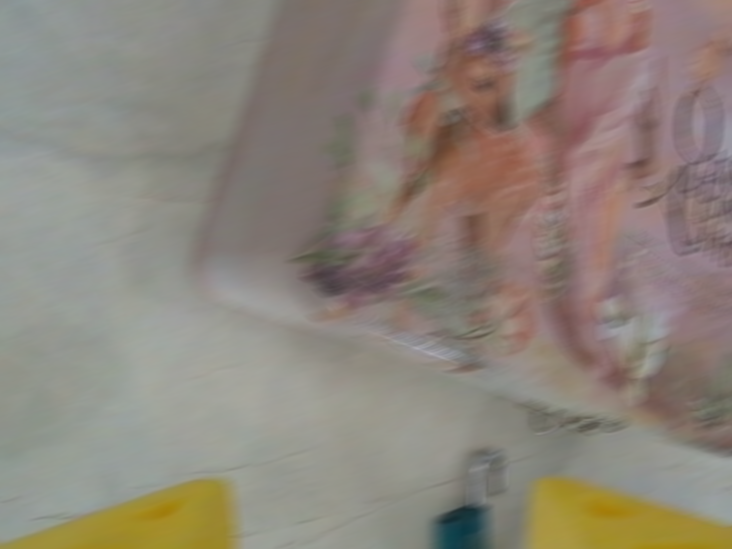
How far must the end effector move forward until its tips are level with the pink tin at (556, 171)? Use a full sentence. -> In the gripper's forward direction, the gap from the tips to the pink tin at (556, 171) measures 95 millimetres.
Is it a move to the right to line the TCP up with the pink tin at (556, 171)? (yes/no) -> yes
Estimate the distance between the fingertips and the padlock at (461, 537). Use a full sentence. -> Right now, the padlock at (461, 537) is 181 millimetres from the gripper tips.
